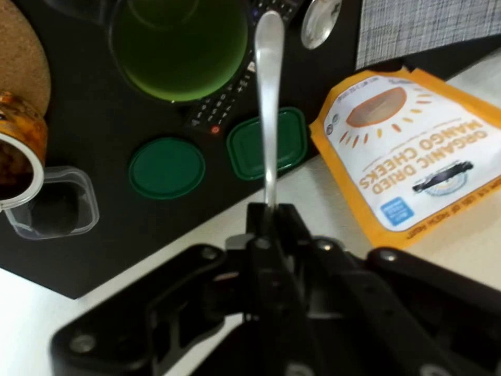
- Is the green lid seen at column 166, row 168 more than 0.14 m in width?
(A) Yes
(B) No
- (B) No
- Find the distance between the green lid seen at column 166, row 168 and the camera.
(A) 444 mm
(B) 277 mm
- (A) 444 mm
